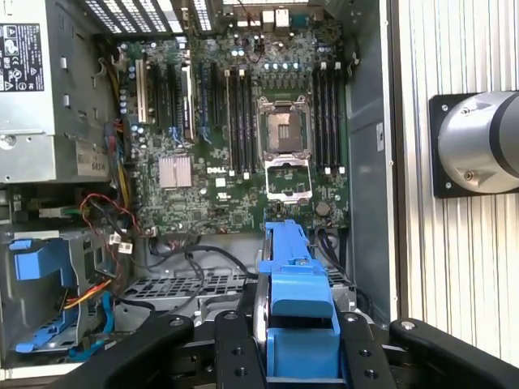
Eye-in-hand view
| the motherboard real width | 31 centimeters |
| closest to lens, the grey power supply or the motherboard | the grey power supply |
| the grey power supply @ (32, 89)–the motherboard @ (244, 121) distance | 25 centimeters |
